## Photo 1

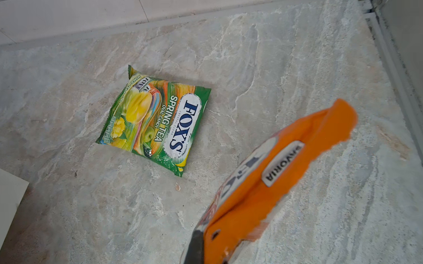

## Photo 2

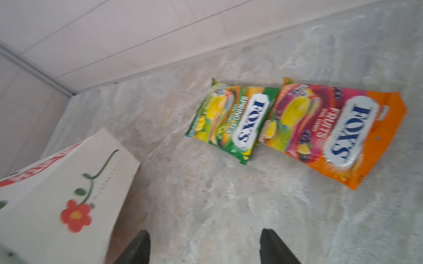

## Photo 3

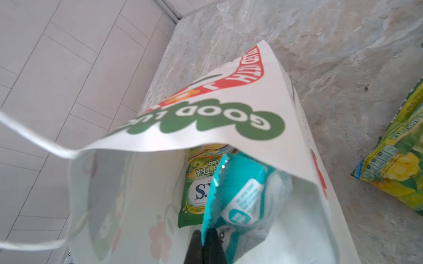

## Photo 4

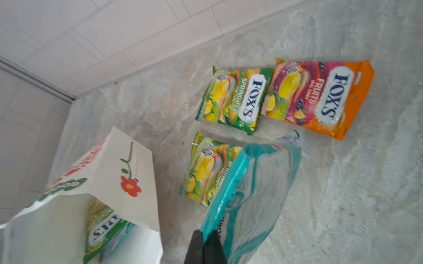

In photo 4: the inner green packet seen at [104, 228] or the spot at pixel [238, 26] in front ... the inner green packet seen at [104, 228]
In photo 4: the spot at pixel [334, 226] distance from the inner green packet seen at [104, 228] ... 16.7 inches
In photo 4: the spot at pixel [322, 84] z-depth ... 13.3 inches
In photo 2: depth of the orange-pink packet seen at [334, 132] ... 10.4 inches
